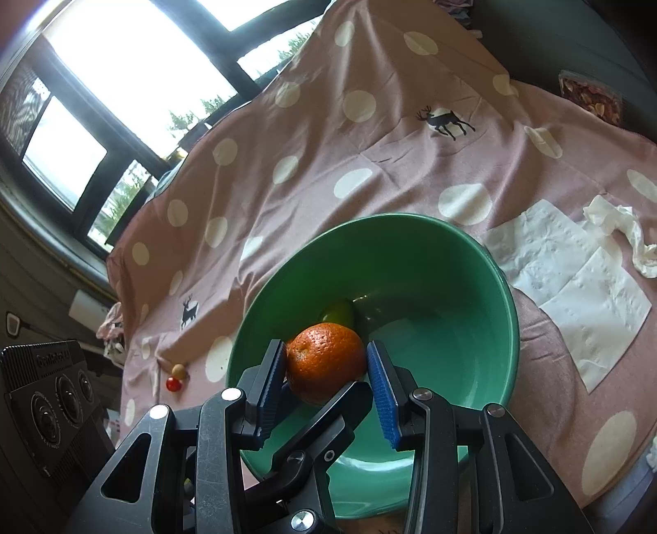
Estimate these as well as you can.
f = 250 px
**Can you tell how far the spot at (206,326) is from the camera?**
Depth: 13.9 inches.

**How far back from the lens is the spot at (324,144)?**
17.3 inches or so.

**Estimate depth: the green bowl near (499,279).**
4.1 inches.

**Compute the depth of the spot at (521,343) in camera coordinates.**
The camera is 5.6 inches from the spot at (521,343).

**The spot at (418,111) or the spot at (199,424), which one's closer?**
The spot at (199,424) is closer.

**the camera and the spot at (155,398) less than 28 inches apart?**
Yes

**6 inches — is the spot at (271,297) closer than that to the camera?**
No

